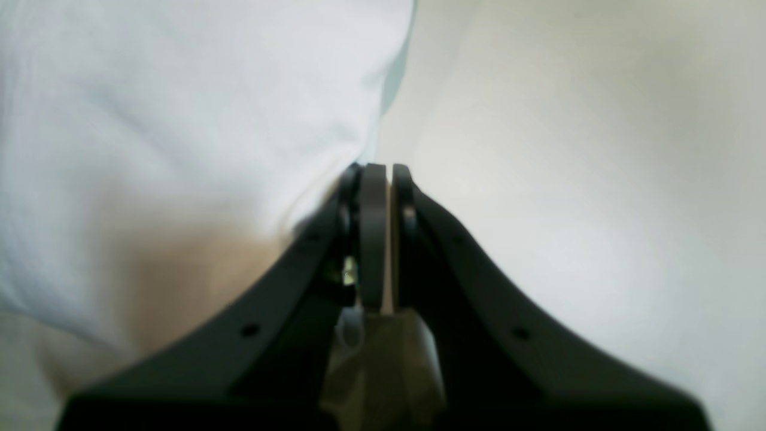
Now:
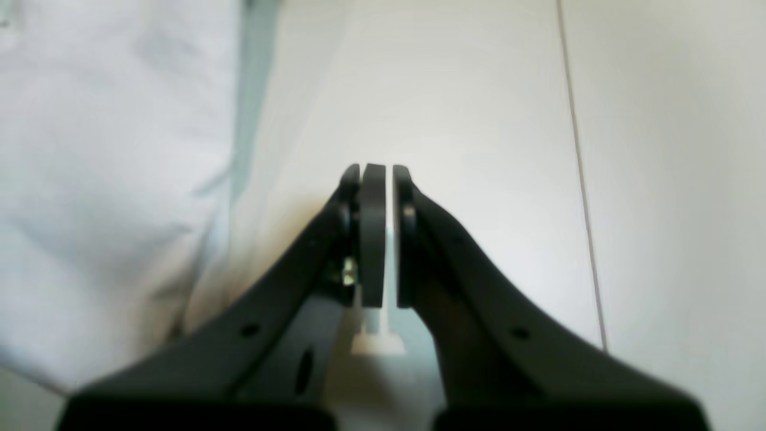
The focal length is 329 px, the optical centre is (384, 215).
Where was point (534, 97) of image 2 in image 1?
out of view
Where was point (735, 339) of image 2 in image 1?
out of view
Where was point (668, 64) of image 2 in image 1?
out of view
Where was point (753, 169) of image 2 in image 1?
out of view
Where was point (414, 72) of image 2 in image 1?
out of view
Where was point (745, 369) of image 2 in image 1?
out of view
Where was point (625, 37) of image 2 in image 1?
out of view
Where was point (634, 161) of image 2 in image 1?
out of view
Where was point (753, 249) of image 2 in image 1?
out of view
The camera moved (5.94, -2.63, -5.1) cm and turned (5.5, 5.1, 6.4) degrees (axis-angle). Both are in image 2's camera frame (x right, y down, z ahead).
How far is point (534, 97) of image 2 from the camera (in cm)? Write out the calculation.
Same point in image 1: out of view, so can't triangulate
Depth ≈ 17.4 cm
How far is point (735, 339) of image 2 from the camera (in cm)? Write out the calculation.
Same point in image 1: out of view, so can't triangulate
Depth ≈ 15.1 cm
